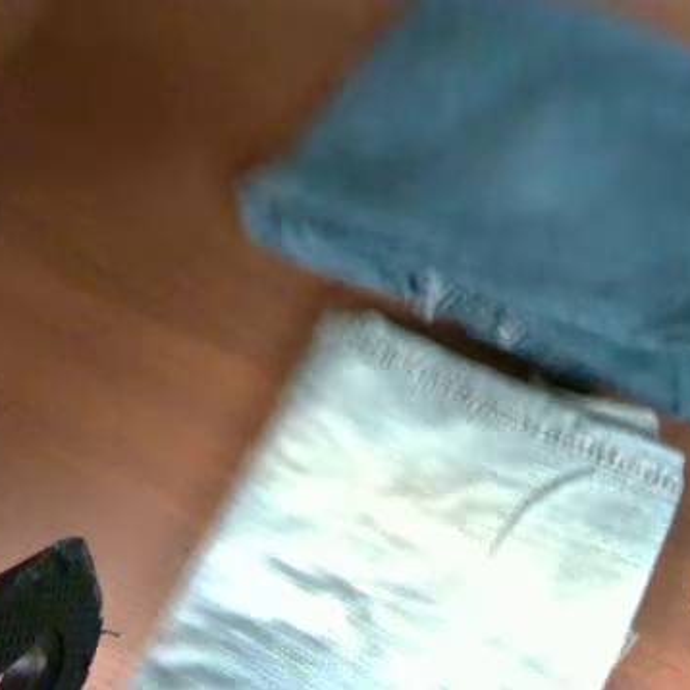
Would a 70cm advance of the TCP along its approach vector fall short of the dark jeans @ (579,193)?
no
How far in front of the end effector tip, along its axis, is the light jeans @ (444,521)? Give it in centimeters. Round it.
17
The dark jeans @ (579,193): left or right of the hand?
right
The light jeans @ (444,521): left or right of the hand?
right
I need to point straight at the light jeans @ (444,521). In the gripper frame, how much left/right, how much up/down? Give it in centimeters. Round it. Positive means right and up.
[2, -14]
